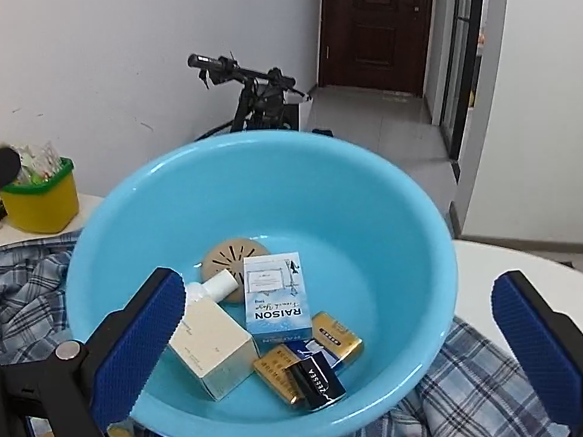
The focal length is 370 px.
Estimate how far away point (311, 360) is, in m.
0.25
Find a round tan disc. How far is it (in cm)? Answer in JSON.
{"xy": [233, 254], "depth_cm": 36.8}
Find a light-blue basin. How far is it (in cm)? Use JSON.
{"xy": [277, 178], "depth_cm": 37.6}
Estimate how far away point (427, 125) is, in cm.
315.2
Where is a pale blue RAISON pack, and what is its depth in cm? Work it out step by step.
Pixel: (274, 294)
Edges: (243, 300), (307, 295)
Span in the image = √((307 − 243)² + (300 − 295)²) = 64 px
True span ≈ 5.5 cm
Distance from the camera = focal length × true span ÷ span in the image = 370 × 5.5 ÷ 64 = 31.8 cm
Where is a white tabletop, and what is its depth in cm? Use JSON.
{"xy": [565, 292], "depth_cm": 38.7}
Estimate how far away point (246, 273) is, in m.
0.32
